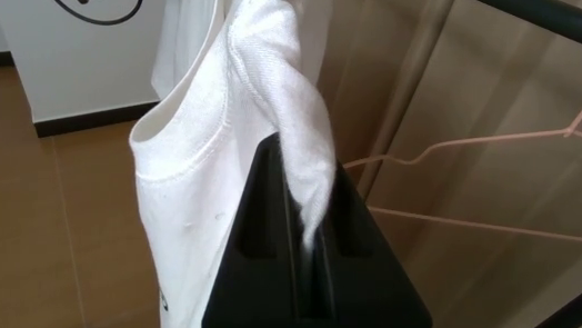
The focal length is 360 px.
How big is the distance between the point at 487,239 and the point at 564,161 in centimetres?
22.4

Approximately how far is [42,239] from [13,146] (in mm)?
673

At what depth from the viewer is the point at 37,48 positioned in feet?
5.280

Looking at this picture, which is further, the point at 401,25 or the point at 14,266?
the point at 14,266

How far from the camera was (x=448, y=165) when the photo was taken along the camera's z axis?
751mm

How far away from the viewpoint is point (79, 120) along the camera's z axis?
6.313 feet

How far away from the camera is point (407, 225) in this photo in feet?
2.950

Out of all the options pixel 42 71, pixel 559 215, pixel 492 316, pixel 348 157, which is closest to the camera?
pixel 559 215

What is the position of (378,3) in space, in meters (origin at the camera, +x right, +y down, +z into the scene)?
(0.190, -0.348, 0.789)

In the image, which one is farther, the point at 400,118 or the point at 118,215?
the point at 118,215

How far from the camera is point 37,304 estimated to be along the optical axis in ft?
4.150

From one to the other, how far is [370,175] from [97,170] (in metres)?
1.456

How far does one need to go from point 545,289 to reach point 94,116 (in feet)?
6.835

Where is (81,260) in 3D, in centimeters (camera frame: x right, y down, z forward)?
(-86.6, 40.1, 142.7)

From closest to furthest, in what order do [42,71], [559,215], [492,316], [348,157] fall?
[559,215]
[492,316]
[348,157]
[42,71]

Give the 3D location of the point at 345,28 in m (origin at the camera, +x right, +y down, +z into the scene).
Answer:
(0.135, -0.333, 0.888)

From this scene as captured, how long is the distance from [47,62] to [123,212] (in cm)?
85.1

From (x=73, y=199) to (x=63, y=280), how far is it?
0.428m

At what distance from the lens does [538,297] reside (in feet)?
2.177

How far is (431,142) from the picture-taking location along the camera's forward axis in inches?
30.20

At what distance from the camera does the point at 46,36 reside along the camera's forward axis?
5.236 ft

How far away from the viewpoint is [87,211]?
5.254 feet

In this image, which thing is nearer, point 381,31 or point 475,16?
point 475,16
